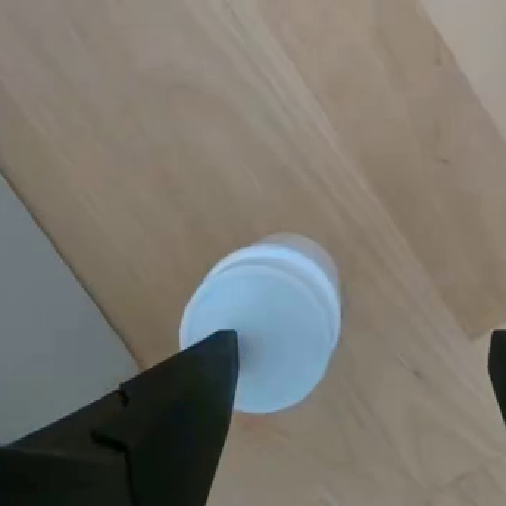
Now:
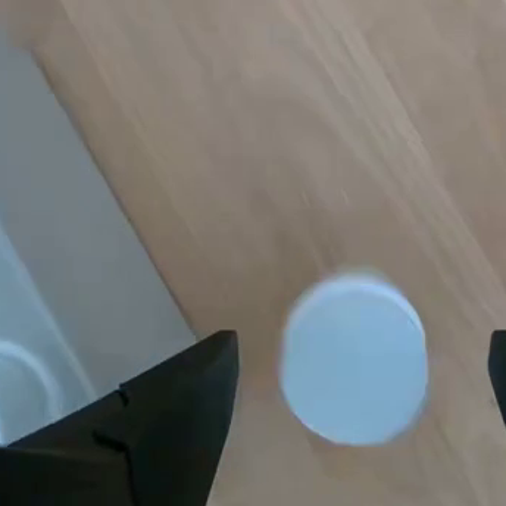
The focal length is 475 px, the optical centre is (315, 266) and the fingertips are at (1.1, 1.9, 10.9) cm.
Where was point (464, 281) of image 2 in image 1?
[377, 256]
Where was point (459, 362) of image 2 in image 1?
[376, 333]
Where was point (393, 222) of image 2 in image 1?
[303, 202]
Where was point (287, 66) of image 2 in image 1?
[186, 52]
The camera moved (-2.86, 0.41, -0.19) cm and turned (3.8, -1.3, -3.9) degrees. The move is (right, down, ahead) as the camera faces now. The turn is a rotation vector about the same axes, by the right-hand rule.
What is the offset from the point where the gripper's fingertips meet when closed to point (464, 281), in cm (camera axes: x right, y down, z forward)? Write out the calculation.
Same point in image 1: (377, 256)
Lens distortion: small
Corrected for the turn = (377, 256) rotated by (-3.8, 1.3, 3.9) degrees = (388, 292)
Parallax in x = 388 - 464 = -76 px
Pixels from centre = 388 - 315 = 73 px
Depth = (focal length · move right - pixels from centre · move ahead) / parallax = (475 · (-2.86) - 73 · (-0.19)) / (-76) = (-1358.5 - (-13.87)) / (-76) = -1344.63 / (-76) = 17.7 cm
Right of the camera = (x - centre x) · depth / focal length = (464 - 315) · 17.7 / 475 = 5.6 cm
Down from the camera = (y - centre y) · depth / focal length = (281 - 266) · 17.7 / 475 = 0.6 cm
From the fingertips = (right, down, depth) - fingertips = (5.6, 0.6, 17.7) - (1.1, 1.9, 10.9) = (4.5, -1.3, 6.8) cm
Between the fingers? no
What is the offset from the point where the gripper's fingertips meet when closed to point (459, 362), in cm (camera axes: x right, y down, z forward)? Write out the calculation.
Same point in image 1: (376, 333)
Lens distortion: small
Corrected for the turn = (376, 333) rotated by (-3.8, 1.3, 3.9) degrees = (382, 370)
Parallax in x = 382 - 459 = -77 px
Pixels from centre = 382 - 315 = 67 px
Depth = (focal length · move right - pixels from centre · move ahead) / parallax = (475 · (-2.86) - 67 · (-0.19)) / (-77) = (-1358.5 - (-12.73)) / (-77) = -1345.77 / (-77) = 17.5 cm
Right of the camera = (x - centre x) · depth / focal length = (459 - 315) · 17.5 / 475 = 5.3 cm
Down from the camera = (y - centre y) · depth / focal length = (362 - 266) · 17.5 / 475 = 3.5 cm
From the fingertips = (right, down, depth) - fingertips = (5.3, 3.5, 17.5) - (1.1, 1.9, 10.9) = (4.2, 1.6, 6.6) cm
Between the fingers? no
